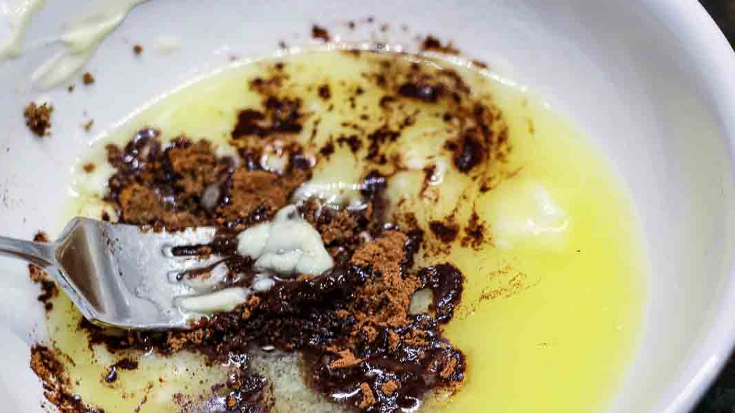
**Question:** distance the melted butter near (502, 317) and the glaze mixture near (351, 297)
Measure in centimetres.
**Answer:** 3.5 cm.

**Question:** Could you estimate how far the melted butter is from the camera? Measure in centimetres.
**Answer:** 31.8 cm.

